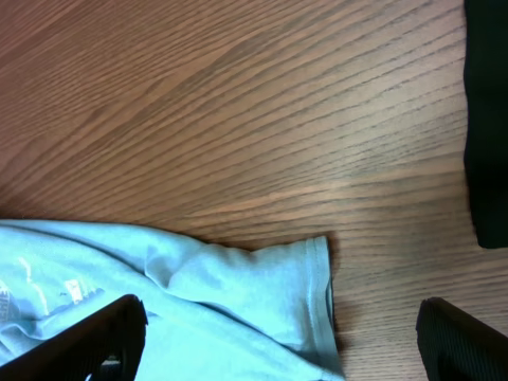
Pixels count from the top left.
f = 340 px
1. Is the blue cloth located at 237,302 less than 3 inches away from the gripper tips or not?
no
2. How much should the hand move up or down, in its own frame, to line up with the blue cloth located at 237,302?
4.7 inches down
